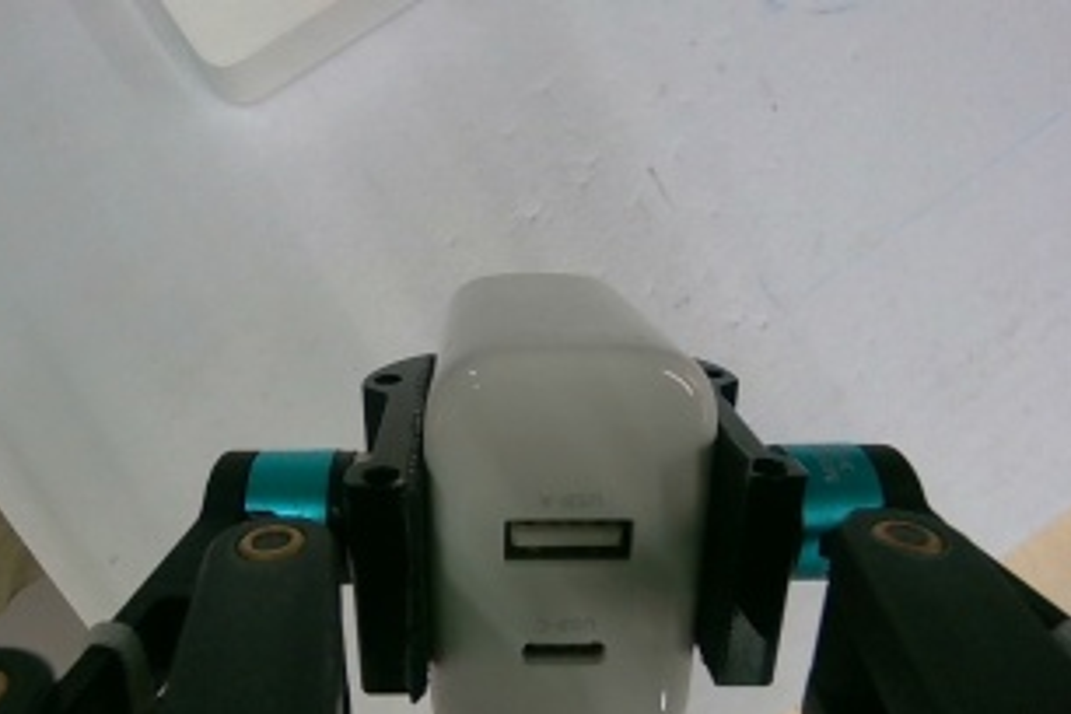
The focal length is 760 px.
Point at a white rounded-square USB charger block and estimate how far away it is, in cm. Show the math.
Location: (568, 425)
Endpoints: (432, 521), (701, 521)
Apparent size = 701 - 432 = 269 px
Physical size ≈ 3.1 cm
Distance from the camera = focal length · physical size / apparent size = 760 · 3.1 / 269 = 8.8 cm
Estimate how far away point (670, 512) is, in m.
0.086
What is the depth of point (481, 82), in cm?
24.8
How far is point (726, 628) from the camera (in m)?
0.086
